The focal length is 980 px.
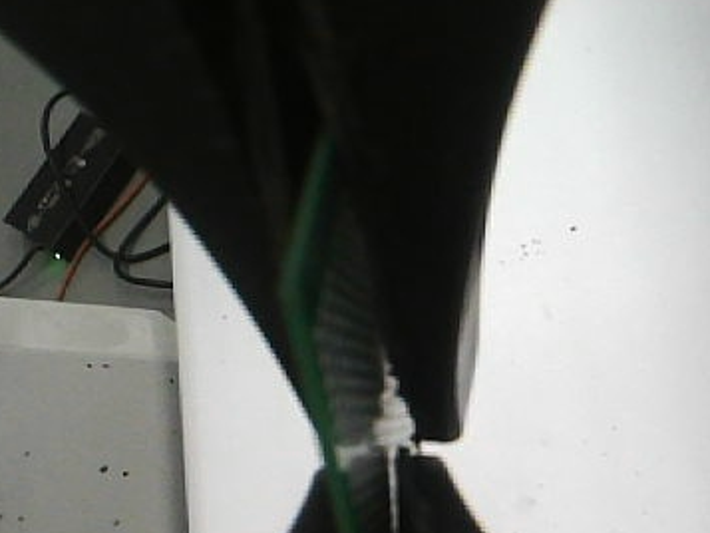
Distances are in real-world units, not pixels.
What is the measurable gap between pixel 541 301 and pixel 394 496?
21.1 centimetres

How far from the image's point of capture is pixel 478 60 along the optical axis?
0.256 feet

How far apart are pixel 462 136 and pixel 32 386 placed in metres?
0.621

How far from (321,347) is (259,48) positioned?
0.028 meters

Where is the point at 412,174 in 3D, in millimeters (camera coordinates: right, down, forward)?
(5, -8, 88)

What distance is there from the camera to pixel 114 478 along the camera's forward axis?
691 millimetres

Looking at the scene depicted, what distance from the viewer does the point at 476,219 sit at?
93 millimetres

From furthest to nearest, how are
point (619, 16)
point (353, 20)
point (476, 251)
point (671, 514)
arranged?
1. point (619, 16)
2. point (671, 514)
3. point (476, 251)
4. point (353, 20)

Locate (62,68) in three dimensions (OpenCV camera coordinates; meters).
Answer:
(-0.026, -0.017, 0.086)

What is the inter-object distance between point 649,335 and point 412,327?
21.0 cm

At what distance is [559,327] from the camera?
0.996 feet

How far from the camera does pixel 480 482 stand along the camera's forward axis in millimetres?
295

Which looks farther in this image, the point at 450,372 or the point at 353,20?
the point at 450,372

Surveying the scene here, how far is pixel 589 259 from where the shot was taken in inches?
12.12

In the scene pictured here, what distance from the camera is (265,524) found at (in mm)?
308

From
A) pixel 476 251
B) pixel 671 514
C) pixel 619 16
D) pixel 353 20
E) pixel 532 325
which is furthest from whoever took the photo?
pixel 619 16

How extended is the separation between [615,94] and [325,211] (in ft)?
0.834

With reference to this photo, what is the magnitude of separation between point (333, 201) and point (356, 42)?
0.062 feet

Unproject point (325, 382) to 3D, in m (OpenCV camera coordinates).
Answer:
(-0.003, 0.010, 0.085)

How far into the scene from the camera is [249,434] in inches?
12.56

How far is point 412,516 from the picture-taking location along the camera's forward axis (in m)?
0.097

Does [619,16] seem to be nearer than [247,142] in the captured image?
No

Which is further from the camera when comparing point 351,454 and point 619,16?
point 619,16
